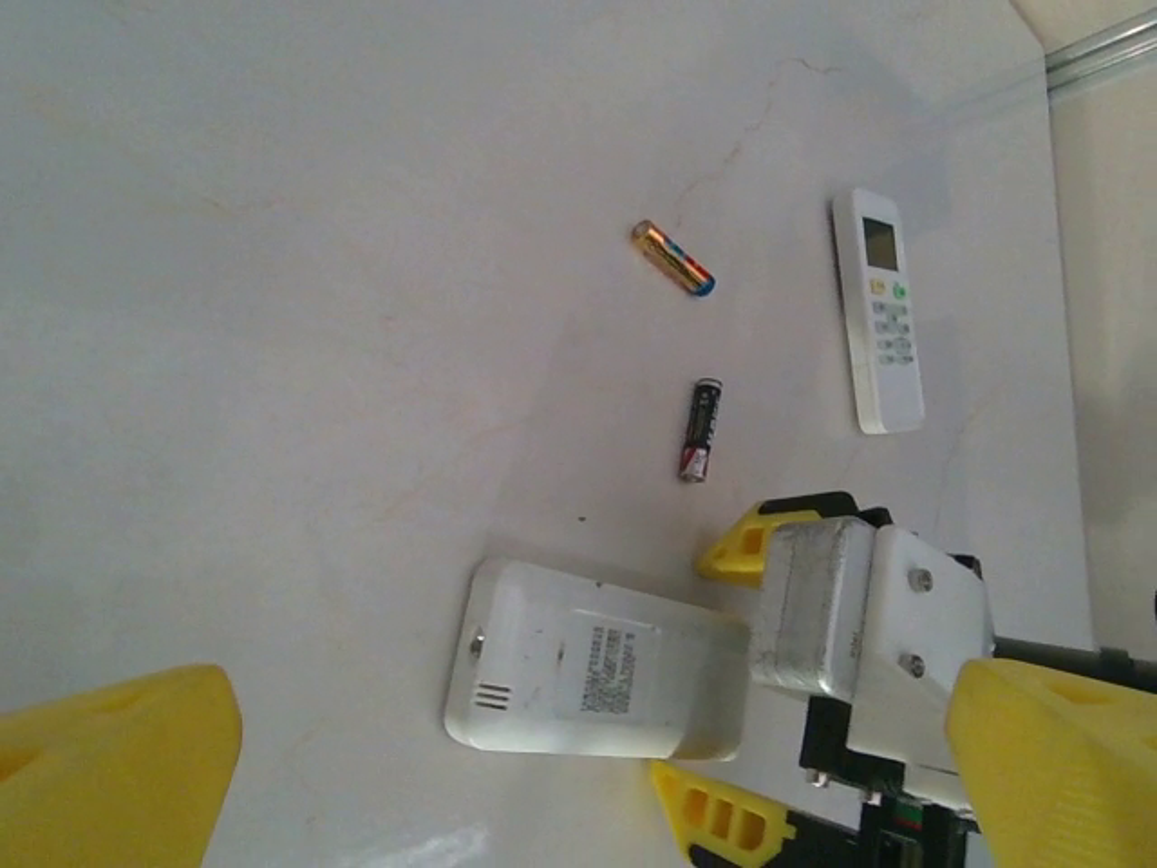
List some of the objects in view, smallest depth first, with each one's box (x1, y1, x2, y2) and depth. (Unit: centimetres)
gold battery: [631, 221, 716, 297]; 27.6 cm
black battery: [678, 378, 721, 483]; 28.8 cm
white remote control: [832, 188, 924, 434]; 37.8 cm

